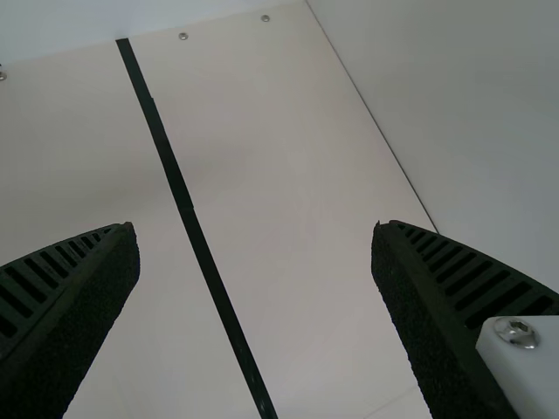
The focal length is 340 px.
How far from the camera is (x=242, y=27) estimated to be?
55.6 centimetres

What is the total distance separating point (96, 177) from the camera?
440mm

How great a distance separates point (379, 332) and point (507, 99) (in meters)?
0.295

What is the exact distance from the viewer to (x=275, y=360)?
0.398 meters

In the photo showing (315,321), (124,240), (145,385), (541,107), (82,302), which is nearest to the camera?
(82,302)

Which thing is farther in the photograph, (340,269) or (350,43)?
(350,43)

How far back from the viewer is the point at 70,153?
0.445 metres

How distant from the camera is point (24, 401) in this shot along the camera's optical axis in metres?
0.062

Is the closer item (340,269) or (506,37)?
(506,37)

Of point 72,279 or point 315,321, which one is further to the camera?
point 315,321

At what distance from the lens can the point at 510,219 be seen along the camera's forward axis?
0.378m

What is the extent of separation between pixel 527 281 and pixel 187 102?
1.609 feet

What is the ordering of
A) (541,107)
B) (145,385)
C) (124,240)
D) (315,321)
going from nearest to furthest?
(124,240), (541,107), (145,385), (315,321)

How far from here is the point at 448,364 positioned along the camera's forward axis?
0.065m

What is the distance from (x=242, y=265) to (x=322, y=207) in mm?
135

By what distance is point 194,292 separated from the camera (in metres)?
0.410

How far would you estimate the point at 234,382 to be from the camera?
38.3 cm

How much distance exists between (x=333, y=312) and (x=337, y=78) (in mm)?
361

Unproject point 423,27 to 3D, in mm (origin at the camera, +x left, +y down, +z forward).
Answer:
(-167, -212, 397)

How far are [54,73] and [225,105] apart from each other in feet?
0.799

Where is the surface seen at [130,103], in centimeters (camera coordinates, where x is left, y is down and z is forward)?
(21.1, -14.9, 48.2)

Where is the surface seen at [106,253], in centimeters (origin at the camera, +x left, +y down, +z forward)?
(4.8, 1.2, 9.4)

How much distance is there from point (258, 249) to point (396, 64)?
0.305 m
